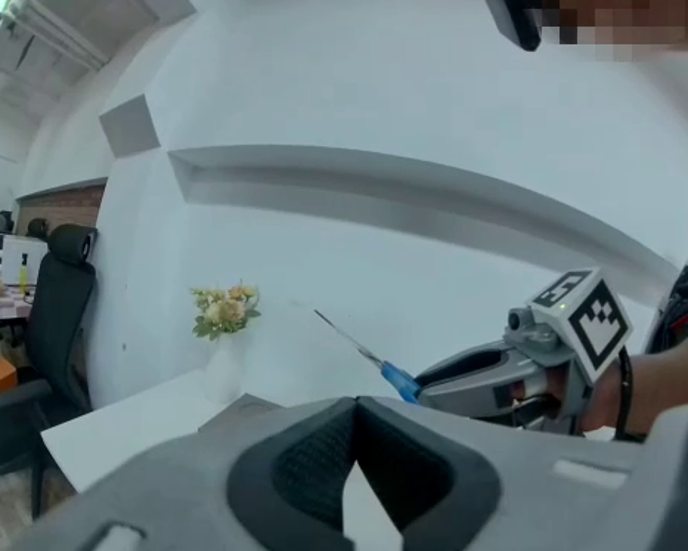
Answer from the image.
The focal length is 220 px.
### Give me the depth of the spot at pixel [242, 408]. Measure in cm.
Around 44.9 cm.

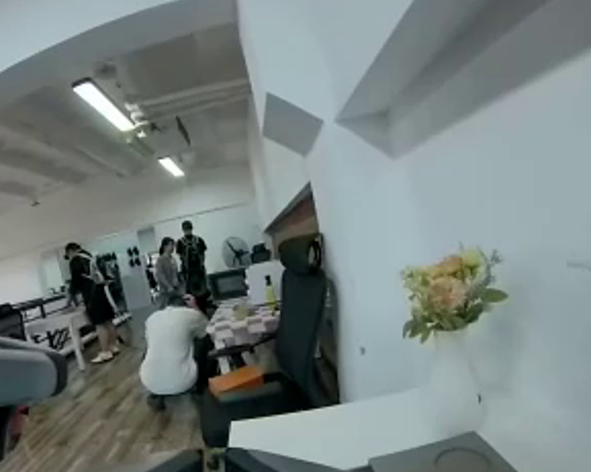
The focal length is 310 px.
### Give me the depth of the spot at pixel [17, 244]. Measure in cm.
Around 357.2 cm.

